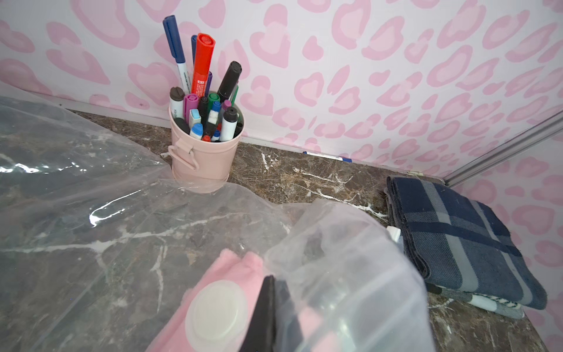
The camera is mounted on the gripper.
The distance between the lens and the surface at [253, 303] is 5.7 in.
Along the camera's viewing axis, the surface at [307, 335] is 4.7 in out.
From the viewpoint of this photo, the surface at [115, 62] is 11.6 in away.
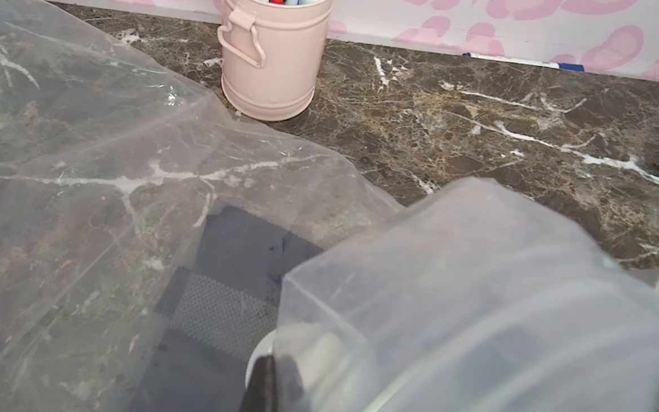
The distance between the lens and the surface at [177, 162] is 11.8 in.
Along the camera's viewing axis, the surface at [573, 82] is 18.0 in out.
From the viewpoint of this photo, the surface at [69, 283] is 9.6 in away.
